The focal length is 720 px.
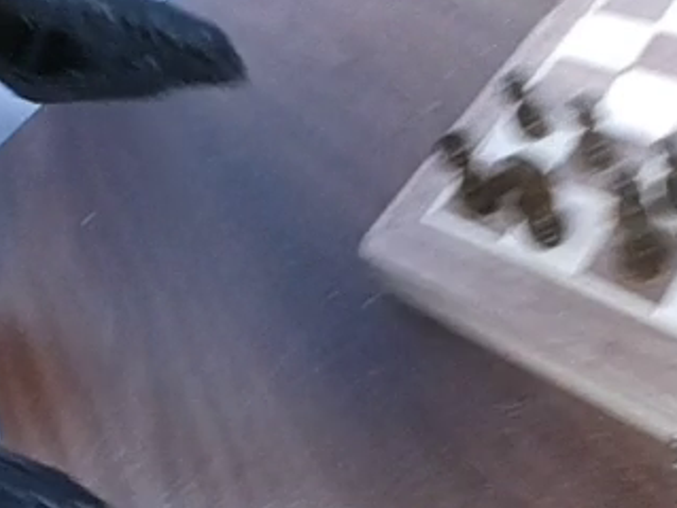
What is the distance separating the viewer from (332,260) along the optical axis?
1.004ft

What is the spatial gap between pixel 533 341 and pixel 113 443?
0.194 meters

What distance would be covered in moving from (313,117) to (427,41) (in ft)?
0.237

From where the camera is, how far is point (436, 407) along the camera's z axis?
243 millimetres

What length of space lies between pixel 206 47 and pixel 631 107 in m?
0.186

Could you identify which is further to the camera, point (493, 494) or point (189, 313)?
point (189, 313)

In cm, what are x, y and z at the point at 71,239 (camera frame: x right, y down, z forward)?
(-16.2, -1.1, 41.8)

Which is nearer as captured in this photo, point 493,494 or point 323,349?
point 493,494

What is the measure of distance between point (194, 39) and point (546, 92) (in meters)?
0.189

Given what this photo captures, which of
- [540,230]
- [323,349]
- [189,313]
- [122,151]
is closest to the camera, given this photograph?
[540,230]

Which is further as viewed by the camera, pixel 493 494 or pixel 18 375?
pixel 18 375

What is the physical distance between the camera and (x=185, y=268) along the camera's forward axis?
13.71 inches

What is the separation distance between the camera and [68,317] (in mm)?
373

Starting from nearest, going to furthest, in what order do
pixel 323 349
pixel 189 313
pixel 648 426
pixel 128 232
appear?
pixel 648 426, pixel 323 349, pixel 189 313, pixel 128 232

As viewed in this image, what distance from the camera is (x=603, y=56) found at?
268mm

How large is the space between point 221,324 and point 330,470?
0.310 ft

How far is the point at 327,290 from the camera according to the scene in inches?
11.69

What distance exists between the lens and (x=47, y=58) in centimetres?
14.3

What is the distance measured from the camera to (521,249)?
0.234 metres

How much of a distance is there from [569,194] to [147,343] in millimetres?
203

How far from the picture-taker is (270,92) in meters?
0.404

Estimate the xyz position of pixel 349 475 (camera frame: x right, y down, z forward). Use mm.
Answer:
(3, 77, 243)

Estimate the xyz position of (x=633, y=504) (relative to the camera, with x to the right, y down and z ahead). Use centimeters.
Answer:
(8.7, 7.4, 19.2)
